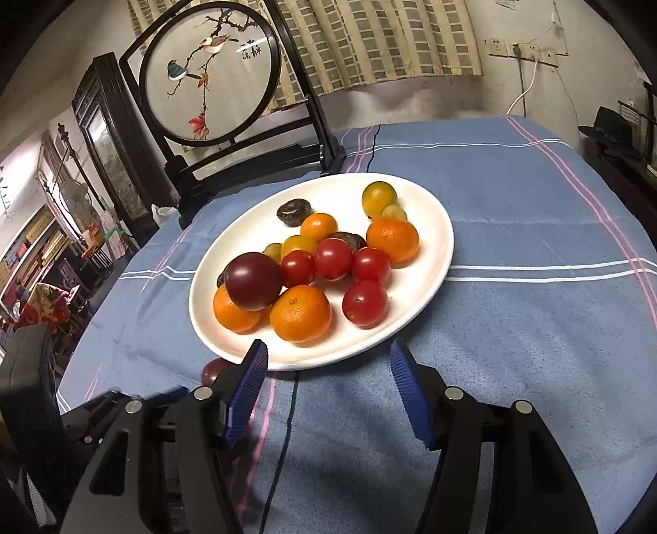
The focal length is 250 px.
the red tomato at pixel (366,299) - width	3.1 centimetres.
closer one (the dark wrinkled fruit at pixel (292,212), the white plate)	The white plate.
